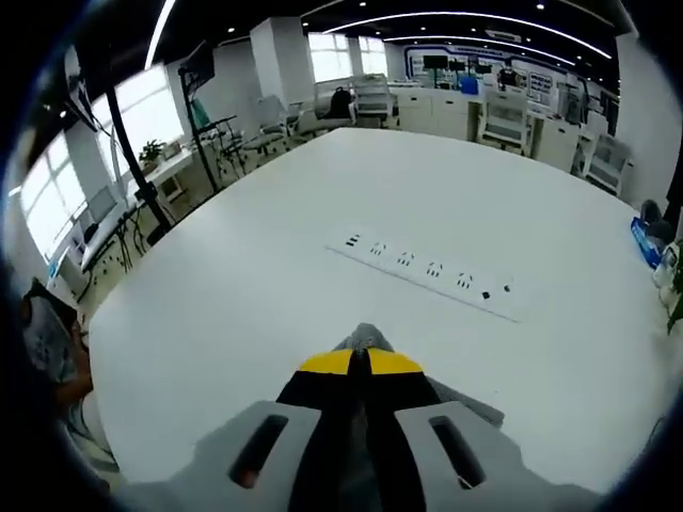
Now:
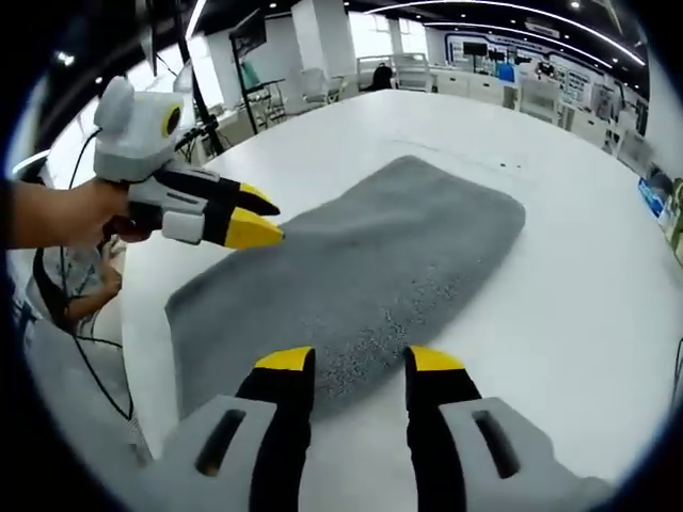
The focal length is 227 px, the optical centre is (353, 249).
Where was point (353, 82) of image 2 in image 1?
[311, 110]
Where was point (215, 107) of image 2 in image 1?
[171, 145]
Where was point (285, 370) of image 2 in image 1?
on the gripper
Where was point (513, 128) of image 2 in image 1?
[494, 187]
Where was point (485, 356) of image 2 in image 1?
out of view
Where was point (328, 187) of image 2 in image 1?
[256, 364]
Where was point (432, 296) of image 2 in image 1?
out of view
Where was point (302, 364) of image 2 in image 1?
on the gripper
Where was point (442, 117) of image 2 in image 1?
[404, 185]
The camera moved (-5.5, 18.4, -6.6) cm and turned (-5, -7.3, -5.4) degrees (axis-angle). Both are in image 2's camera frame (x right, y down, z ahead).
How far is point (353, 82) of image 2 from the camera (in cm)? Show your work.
In image 1: (311, 110)
Lens distortion: too large to triangulate
Depth by eye ≈ 240.9 cm
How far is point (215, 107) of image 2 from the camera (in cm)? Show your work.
In image 1: (171, 145)
Lens distortion: too large to triangulate
Depth by eye ≈ 204.4 cm
